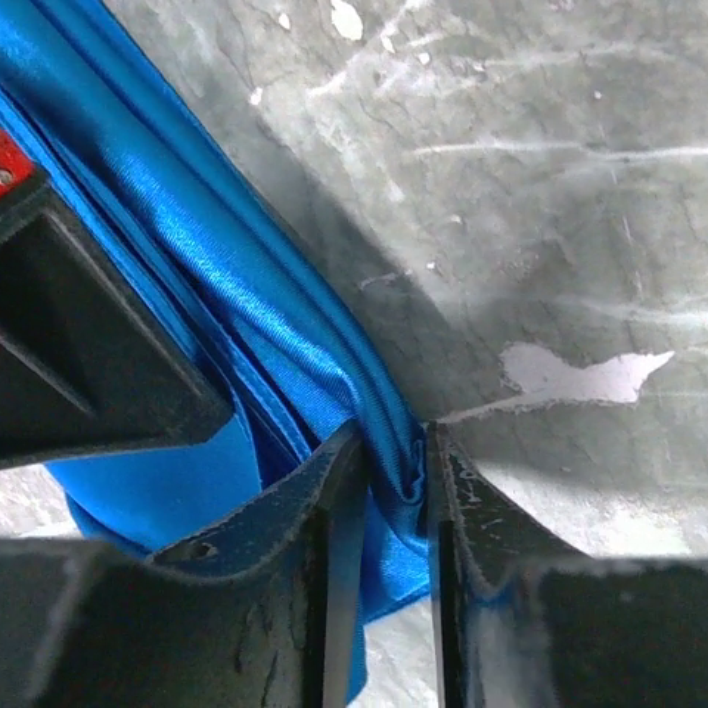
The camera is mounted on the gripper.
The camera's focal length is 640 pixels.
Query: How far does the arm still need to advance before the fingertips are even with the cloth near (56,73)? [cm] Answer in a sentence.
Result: Along the tool axis, the cloth near (56,73) sits beyond the tool tip by 6.4 centimeters.
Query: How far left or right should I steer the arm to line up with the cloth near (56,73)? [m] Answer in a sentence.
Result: The off-center distance of the cloth near (56,73) from the gripper centerline is 0.080 meters left.
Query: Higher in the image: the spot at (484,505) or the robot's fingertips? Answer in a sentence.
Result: The robot's fingertips are higher in the image.
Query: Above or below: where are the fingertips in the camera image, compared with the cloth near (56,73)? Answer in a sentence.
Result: In the camera image, the fingertips are below the cloth near (56,73).
